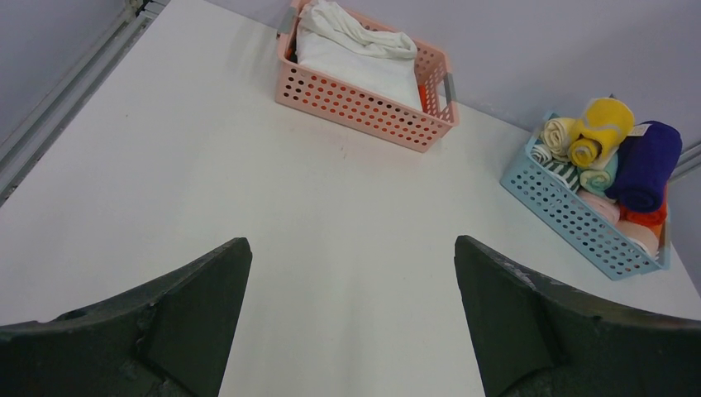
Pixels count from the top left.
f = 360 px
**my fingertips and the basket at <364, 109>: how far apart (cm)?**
43.2

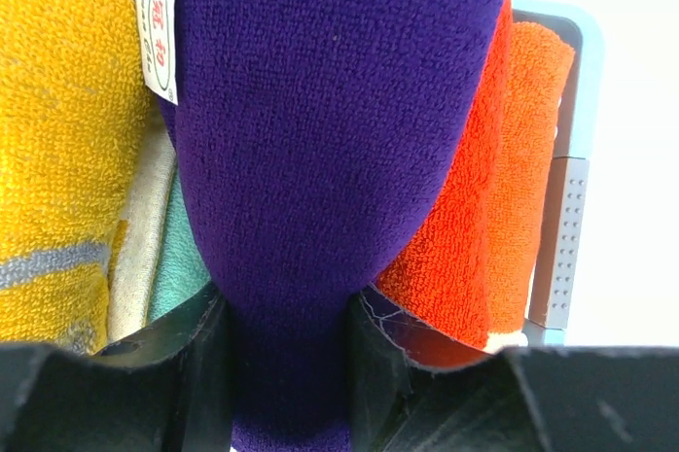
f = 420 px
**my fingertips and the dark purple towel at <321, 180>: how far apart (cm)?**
6.3

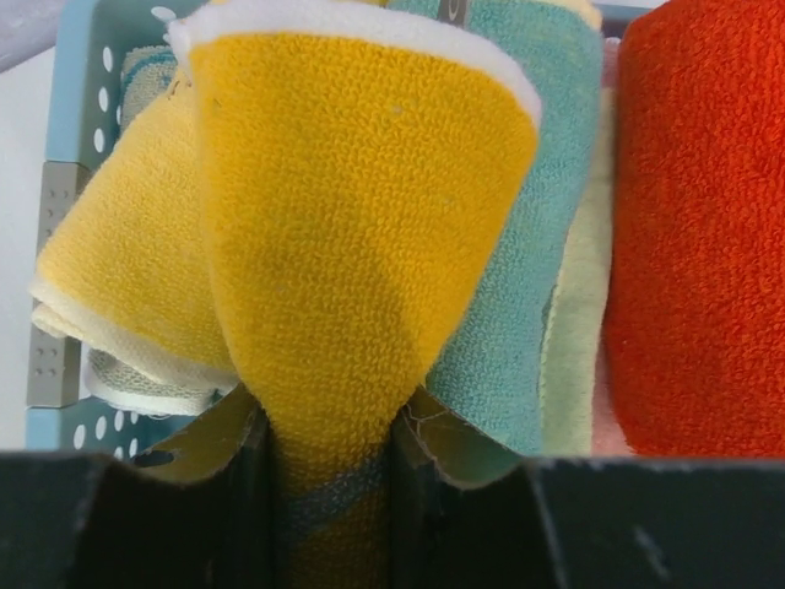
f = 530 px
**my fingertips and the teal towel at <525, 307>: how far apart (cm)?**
5.3

